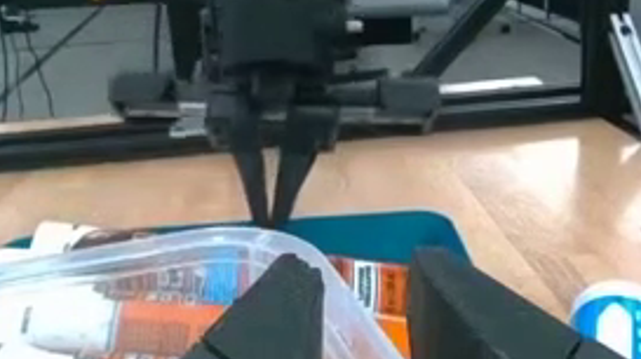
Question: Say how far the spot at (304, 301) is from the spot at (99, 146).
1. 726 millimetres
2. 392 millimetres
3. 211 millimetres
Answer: 1.

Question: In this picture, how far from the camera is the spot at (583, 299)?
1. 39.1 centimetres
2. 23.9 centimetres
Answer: 1.

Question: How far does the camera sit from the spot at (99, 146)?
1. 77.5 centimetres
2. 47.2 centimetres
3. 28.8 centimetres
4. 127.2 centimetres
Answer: 1.

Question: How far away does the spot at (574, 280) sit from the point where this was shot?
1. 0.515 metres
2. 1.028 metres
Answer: 1.

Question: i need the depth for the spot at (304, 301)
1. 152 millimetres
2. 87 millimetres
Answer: 2.

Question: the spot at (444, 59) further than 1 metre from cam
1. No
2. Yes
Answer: 1.

